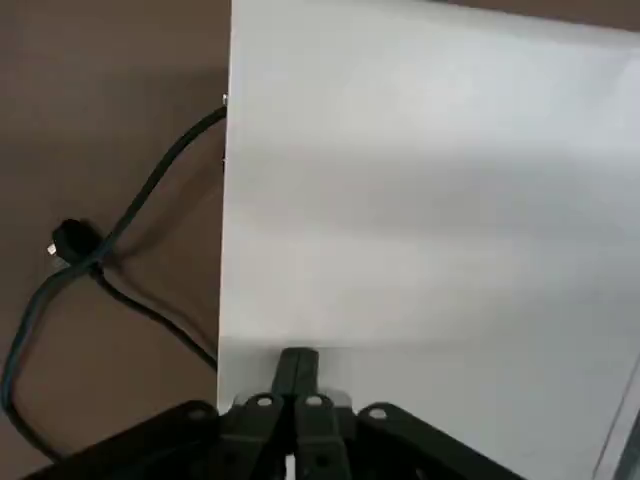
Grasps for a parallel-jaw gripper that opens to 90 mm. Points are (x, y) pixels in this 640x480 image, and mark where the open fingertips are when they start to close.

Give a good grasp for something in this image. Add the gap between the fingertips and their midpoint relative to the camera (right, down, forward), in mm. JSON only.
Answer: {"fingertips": [[138, 176], [165, 211]], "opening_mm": 35, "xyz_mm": [-140, -42, 318]}

